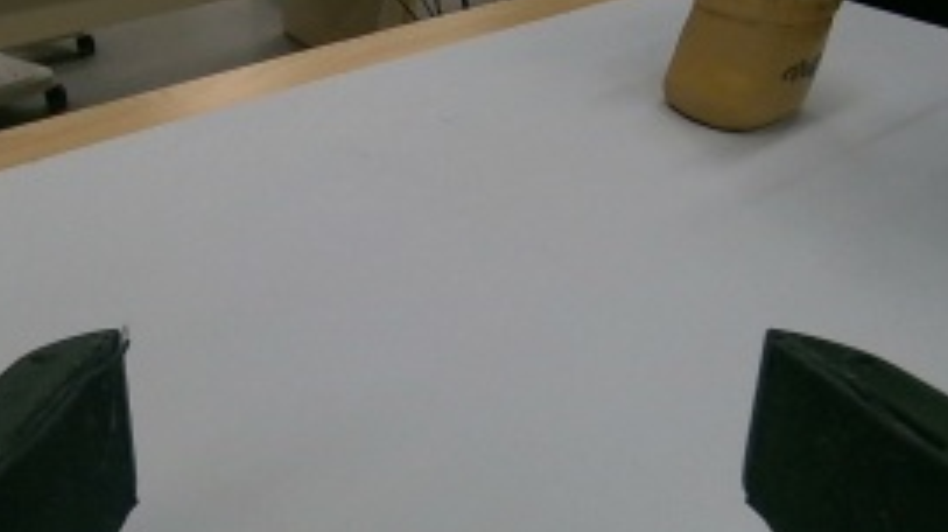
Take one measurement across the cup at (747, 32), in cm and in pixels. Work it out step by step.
Physical size ≈ 7.2 cm
Endpoints: (692, 12), (819, 60)
Apparent size = √((819 − 692)² + (60 − 12)²) = 136 px
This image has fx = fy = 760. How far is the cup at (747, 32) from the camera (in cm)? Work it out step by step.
Distance = focal length × physical size / apparent size = 760 × 7.2 / 136 = 40.2 cm
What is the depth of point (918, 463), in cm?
7.1
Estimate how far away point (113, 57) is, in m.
2.074
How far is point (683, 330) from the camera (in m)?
0.300
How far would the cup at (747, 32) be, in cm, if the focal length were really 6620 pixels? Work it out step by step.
Distance = focal length × physical size / apparent size = 6620 × 7.2 / 136 = 350.5 cm
